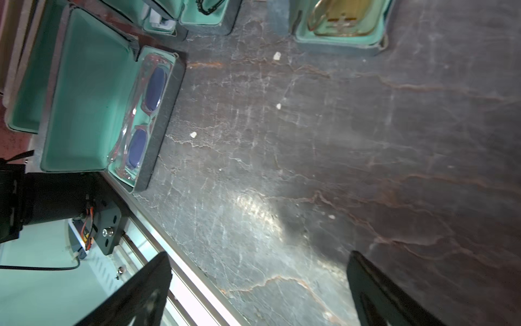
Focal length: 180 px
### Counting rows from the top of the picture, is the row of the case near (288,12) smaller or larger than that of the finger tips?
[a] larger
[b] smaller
[b]

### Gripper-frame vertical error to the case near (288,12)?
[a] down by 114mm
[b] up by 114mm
[b]

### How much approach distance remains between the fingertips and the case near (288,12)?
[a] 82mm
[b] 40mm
[a]

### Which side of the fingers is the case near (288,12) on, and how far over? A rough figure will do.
Right by 19mm

